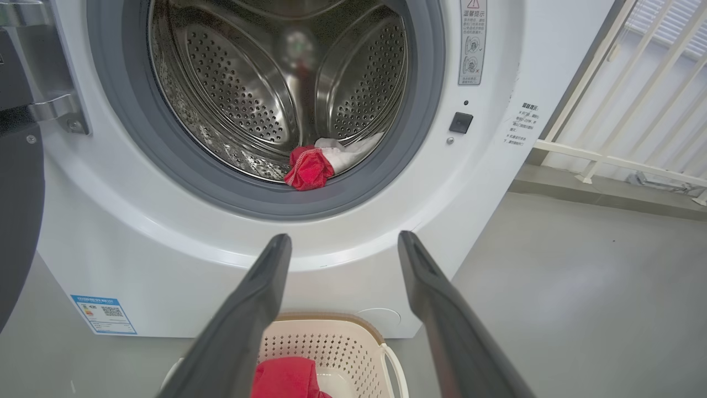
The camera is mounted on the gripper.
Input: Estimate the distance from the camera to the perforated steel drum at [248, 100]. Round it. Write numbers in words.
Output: Twenty-four inches.
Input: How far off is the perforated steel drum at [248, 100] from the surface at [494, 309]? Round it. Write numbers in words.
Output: Thirty-two inches.
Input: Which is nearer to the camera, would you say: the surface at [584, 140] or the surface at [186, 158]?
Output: The surface at [186, 158].
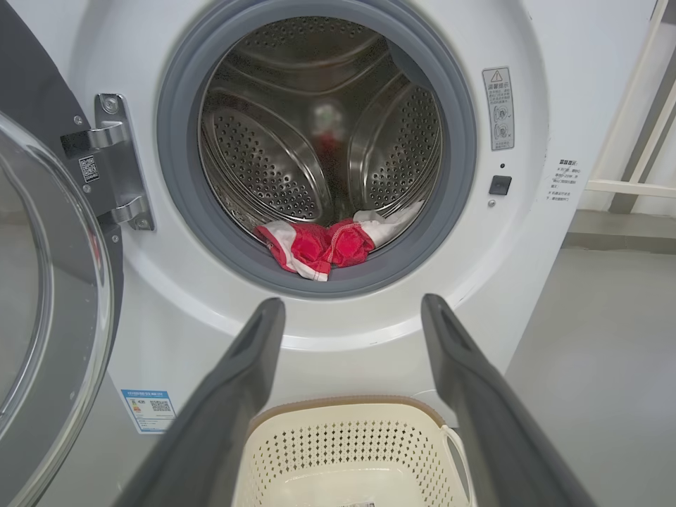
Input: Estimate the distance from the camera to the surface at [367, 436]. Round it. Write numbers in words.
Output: Twenty-one inches.
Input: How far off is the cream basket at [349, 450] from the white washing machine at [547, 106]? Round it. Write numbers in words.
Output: Twenty-one inches.
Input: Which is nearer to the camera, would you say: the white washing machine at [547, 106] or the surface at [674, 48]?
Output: The white washing machine at [547, 106].
